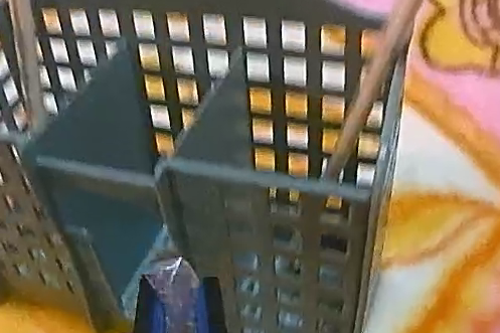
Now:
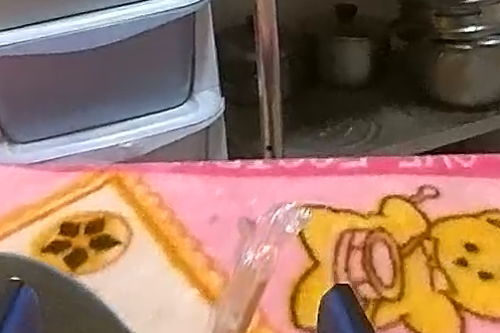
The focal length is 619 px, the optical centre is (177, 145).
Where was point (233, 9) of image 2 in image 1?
out of view
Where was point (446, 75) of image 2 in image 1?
out of view
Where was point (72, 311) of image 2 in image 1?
out of view
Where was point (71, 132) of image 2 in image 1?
out of view
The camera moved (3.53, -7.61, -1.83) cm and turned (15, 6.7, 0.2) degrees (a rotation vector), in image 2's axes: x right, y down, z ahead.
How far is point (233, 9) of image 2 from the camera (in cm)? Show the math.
In image 1: out of view, so can't triangulate
Depth by eye ≈ 116.1 cm
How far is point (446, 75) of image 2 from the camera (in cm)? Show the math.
In image 1: out of view, so can't triangulate
Depth by eye ≈ 97.1 cm
